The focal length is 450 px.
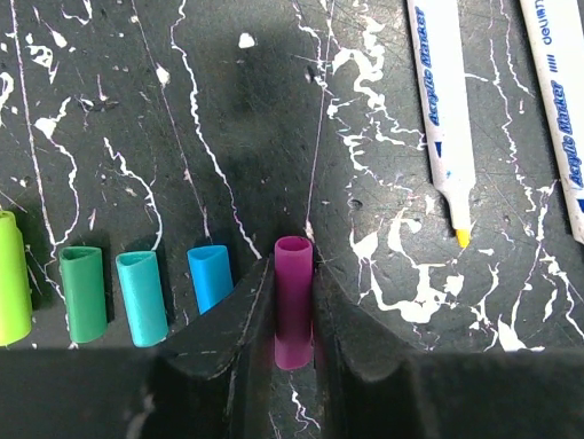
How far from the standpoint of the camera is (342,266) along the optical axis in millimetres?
151

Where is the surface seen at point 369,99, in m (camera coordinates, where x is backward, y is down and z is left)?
(-0.134, -0.036, -0.023)

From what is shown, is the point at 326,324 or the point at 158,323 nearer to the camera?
the point at 326,324

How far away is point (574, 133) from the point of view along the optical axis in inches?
5.04

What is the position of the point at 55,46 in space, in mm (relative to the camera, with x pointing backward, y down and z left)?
(-130, -50, 69)

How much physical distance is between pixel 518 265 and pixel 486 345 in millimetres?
32

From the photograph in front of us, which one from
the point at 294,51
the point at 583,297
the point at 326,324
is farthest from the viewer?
the point at 583,297

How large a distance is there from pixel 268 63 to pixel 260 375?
86 mm

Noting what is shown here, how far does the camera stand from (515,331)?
15.8 cm

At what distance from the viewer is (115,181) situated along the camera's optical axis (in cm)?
14.2

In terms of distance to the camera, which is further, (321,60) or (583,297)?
(583,297)

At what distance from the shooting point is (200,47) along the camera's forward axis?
0.130 m

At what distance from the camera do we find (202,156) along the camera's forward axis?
14.0cm

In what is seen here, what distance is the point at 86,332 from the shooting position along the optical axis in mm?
148

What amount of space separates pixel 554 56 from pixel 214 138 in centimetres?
10.0

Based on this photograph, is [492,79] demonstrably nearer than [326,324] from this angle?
No

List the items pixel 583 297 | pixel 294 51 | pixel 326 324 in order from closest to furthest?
pixel 326 324, pixel 294 51, pixel 583 297

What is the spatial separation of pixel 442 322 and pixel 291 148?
0.081 m

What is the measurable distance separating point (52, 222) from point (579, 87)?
0.544 feet

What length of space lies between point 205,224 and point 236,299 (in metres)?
0.047

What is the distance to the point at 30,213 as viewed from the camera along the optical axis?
14.5 cm

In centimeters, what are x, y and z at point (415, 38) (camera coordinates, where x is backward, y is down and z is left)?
(-12.5, -5.1, -3.5)

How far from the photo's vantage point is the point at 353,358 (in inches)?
2.81
